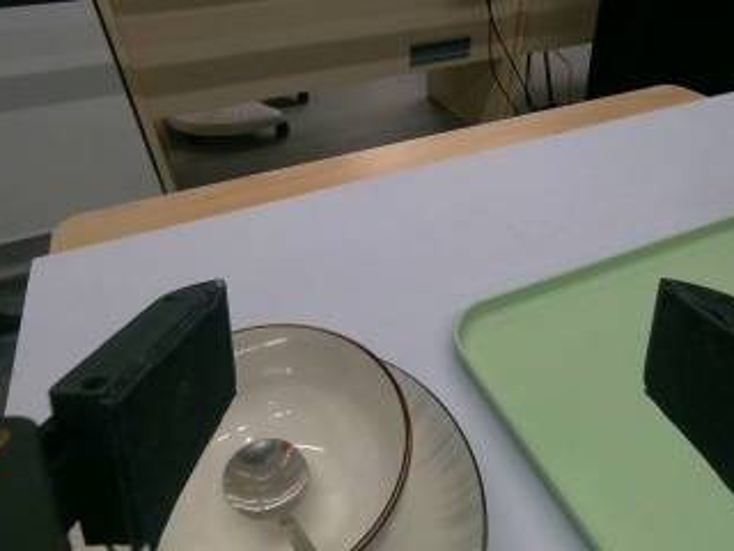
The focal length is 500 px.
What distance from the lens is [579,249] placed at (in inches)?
14.87

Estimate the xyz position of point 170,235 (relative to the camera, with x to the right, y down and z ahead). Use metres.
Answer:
(-0.161, -0.033, 0.417)

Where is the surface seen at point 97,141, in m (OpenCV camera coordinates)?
(-0.686, -0.343, 1.294)

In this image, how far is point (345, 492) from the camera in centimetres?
22.2

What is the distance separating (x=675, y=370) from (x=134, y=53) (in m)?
1.443

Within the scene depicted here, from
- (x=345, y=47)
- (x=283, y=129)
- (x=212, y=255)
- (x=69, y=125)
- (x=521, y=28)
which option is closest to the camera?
(x=212, y=255)

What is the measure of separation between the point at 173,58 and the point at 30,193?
0.503m

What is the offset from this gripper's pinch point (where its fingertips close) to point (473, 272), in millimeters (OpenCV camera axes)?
(64, -10, 251)

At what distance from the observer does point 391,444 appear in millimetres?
202

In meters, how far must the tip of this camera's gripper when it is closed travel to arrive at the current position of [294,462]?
0.146

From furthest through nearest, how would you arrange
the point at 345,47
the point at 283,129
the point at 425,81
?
the point at 425,81
the point at 283,129
the point at 345,47

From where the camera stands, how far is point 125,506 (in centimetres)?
6.6

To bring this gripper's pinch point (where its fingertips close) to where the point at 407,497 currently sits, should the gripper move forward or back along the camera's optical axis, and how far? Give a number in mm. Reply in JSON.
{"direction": "forward", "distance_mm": 116}

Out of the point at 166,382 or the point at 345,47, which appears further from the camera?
the point at 345,47

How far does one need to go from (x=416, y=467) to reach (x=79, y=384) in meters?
0.195

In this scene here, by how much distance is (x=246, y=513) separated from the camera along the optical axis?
8.36 inches

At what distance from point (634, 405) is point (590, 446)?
0.132 ft

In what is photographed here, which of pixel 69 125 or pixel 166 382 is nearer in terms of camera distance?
pixel 166 382

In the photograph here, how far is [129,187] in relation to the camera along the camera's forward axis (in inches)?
54.67

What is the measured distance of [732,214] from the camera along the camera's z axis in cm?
40.3

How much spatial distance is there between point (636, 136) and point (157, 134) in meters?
1.217

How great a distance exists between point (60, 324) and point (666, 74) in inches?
54.95

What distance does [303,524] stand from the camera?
0.708 feet

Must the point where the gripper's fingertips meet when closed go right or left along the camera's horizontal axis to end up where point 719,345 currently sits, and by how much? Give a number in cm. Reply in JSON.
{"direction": "right", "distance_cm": 4.1}

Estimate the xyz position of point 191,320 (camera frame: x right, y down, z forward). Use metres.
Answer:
(-0.029, 0.007, 0.083)

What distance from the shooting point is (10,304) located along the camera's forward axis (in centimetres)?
132.1

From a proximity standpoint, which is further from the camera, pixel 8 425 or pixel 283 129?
pixel 283 129
